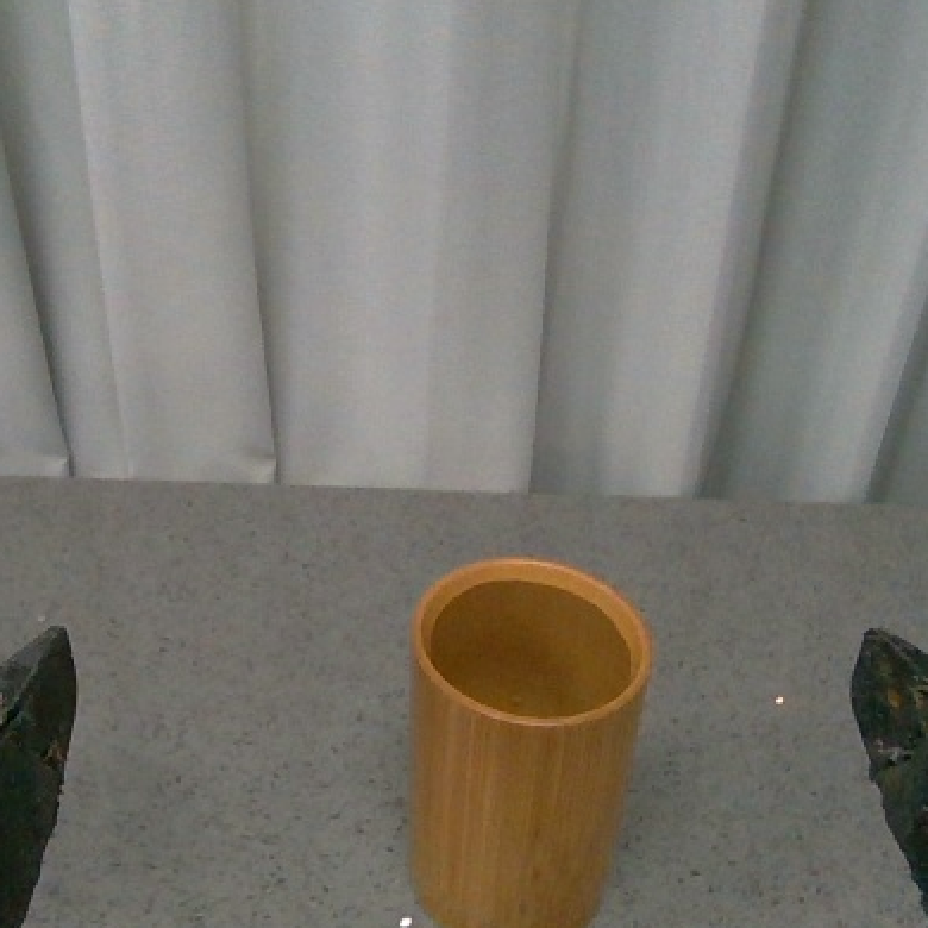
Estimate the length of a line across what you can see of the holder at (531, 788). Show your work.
Physical span ~ 7.8 cm
Opposite edges: (410, 753), (632, 760)
Span in pixels = sqrt((632 - 410)**2 + (760 - 753)**2) = 222 px
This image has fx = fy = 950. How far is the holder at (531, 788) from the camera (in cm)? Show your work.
Depth = focal length * physical span / span in pixels = 950 * 7.8 / 222 = 33.4 cm
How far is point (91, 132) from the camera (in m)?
0.502
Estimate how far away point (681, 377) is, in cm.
59.8
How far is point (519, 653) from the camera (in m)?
0.372
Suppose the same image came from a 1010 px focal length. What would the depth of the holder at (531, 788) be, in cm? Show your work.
Depth = focal length * physical span / span in pixels = 1010 * 7.8 / 222 = 35.5 cm
